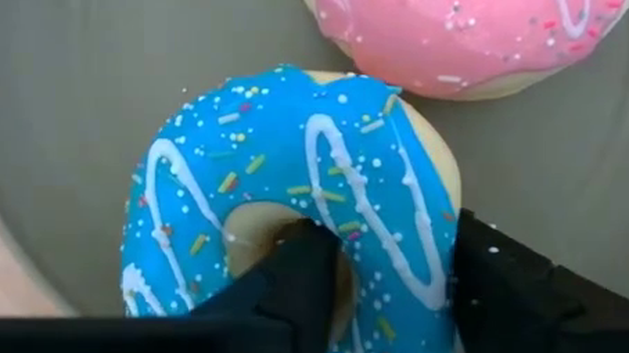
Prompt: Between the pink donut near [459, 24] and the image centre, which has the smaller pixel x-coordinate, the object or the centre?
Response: the centre

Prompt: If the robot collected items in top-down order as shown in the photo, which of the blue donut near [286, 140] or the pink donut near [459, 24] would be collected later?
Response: the blue donut

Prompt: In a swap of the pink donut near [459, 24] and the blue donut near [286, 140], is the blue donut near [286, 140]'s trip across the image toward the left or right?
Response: right

